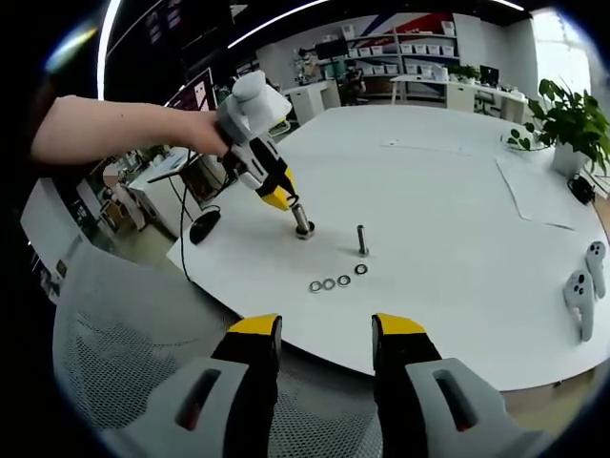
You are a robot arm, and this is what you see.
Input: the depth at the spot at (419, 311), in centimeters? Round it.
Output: Looks like 23 cm.
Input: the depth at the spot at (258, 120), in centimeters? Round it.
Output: Looks like 20 cm.
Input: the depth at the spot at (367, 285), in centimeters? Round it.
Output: Looks like 28 cm.
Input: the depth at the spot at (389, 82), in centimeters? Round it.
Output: Looks like 393 cm.
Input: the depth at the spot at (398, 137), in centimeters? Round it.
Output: Looks like 60 cm.
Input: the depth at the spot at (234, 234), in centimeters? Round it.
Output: Looks like 44 cm.
